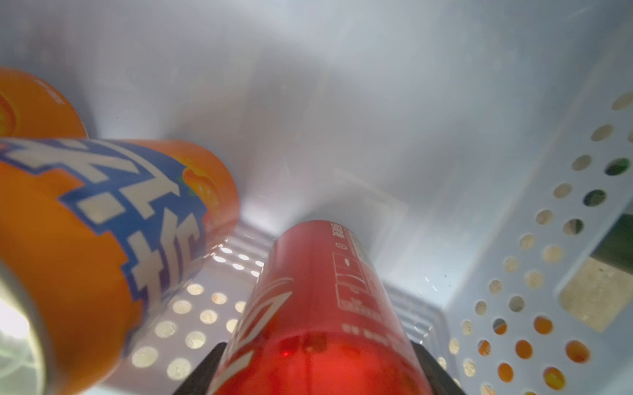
Relative to the camera, the spot at (490, 381) sits at a depth of 0.126 m.
The nearer to the camera, of the spot at (187, 241) and the spot at (474, 161), is the spot at (187, 241).
Of the two, the spot at (32, 127) and the spot at (184, 2), the one nearest the camera is the spot at (32, 127).
From the lens, the spot at (414, 141) is about 0.148 m away.
The distance from the camera to the spot at (470, 243) comes out to 0.162 m.
The segment joining the spot at (32, 127) and the spot at (187, 241) has a length of 0.096 m.
